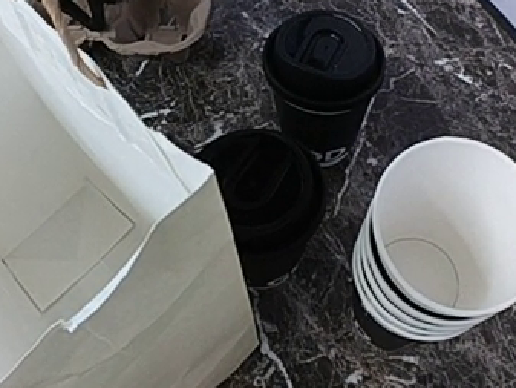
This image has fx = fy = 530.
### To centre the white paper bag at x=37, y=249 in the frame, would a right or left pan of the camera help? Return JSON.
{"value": "left"}

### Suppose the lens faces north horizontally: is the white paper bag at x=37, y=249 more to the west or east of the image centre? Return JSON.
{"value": "west"}

